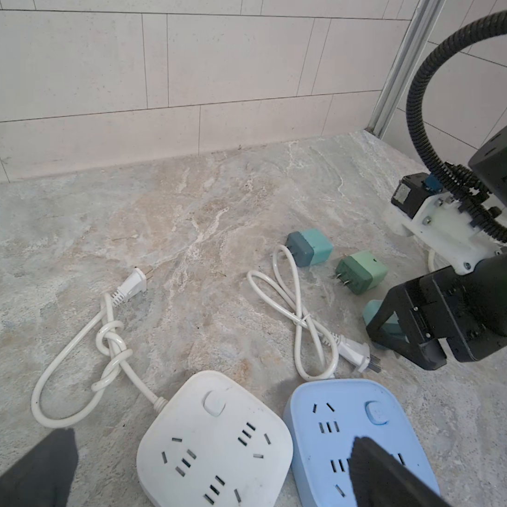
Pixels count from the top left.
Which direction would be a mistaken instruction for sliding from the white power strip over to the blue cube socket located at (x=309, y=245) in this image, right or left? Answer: Left
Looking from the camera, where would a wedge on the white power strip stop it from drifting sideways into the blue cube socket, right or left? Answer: Right
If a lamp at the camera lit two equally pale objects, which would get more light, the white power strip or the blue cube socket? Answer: The white power strip
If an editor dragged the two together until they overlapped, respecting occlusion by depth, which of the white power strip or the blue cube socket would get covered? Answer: The blue cube socket
